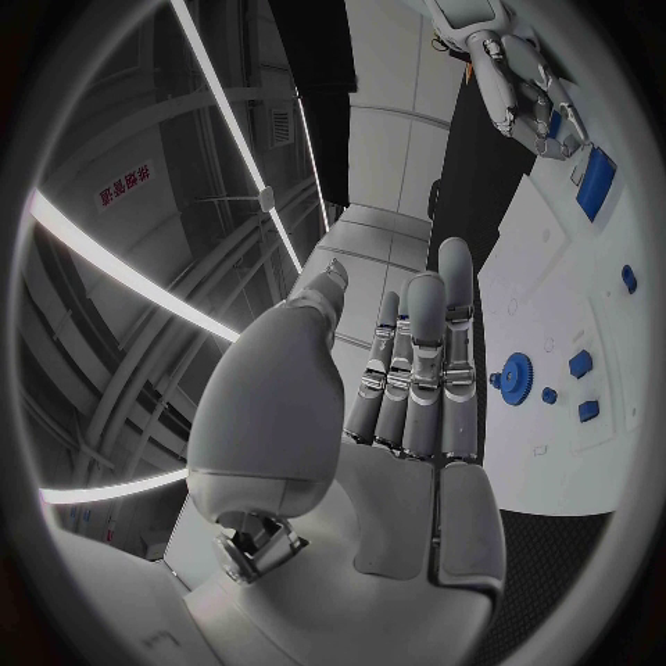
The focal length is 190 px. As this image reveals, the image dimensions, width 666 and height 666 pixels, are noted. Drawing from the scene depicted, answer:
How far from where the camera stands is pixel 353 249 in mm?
2003

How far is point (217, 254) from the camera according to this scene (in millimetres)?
1834

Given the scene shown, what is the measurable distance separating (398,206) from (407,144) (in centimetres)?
61.3

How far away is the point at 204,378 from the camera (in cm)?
203.8

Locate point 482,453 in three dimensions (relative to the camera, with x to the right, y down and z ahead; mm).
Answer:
(240, 160, 234)

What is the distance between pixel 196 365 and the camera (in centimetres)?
191.4

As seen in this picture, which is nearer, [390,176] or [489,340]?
[489,340]

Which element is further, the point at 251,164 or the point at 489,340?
the point at 251,164

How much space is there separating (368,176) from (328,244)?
76.8 centimetres

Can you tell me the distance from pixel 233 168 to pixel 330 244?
1704 mm

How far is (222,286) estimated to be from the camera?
205.9 centimetres

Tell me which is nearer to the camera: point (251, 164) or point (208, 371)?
point (251, 164)

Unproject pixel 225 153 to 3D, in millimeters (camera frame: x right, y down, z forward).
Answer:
(-1493, -1921, 1830)

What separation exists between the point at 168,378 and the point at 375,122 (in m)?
2.938

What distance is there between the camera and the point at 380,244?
79.75 inches

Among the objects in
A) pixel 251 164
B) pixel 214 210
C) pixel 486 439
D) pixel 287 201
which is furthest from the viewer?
pixel 287 201

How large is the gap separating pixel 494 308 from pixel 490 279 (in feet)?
0.198

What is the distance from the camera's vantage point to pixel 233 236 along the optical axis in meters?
1.958

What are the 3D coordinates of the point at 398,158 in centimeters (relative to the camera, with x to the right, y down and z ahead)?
(61.4, -139.0, 152.8)

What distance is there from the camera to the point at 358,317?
5.342 ft

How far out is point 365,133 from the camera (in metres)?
1.440

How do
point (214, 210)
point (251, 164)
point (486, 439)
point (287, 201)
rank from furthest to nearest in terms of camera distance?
point (287, 201), point (214, 210), point (251, 164), point (486, 439)

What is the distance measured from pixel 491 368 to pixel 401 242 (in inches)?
81.12
